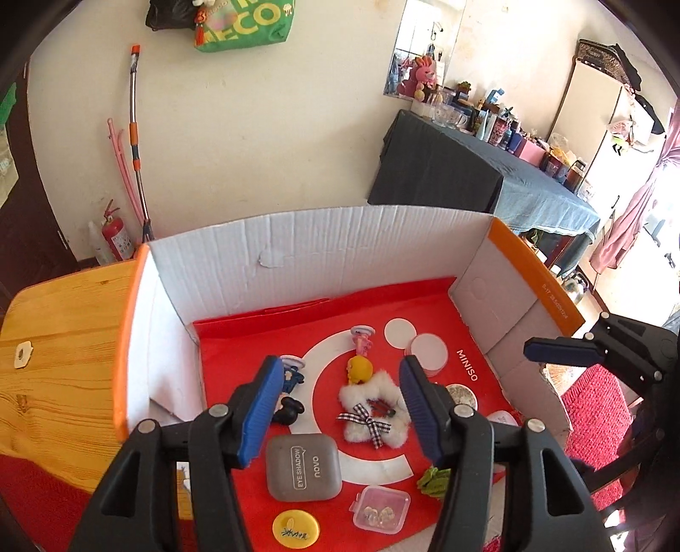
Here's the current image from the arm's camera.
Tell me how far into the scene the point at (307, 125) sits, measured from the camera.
92.1 cm
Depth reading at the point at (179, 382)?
13.5 cm
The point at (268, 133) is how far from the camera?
90.1 cm
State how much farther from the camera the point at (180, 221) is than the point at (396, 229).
87.8 cm
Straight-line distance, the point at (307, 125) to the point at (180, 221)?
75.0 cm
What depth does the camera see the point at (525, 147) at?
90.7 cm
